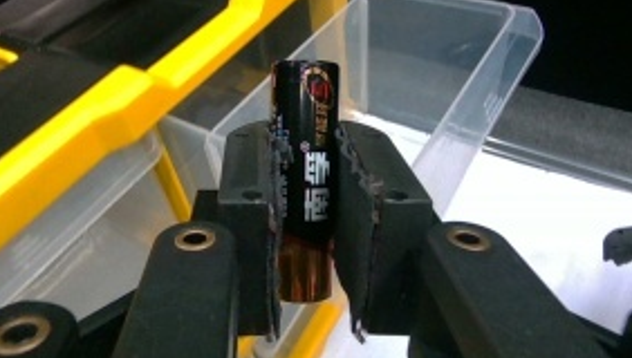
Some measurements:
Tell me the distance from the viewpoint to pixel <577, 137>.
135.1 centimetres
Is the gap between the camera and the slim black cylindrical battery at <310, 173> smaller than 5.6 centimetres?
no
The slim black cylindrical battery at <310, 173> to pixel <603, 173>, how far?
141.0 centimetres
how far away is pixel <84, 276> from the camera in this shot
18.0 centimetres
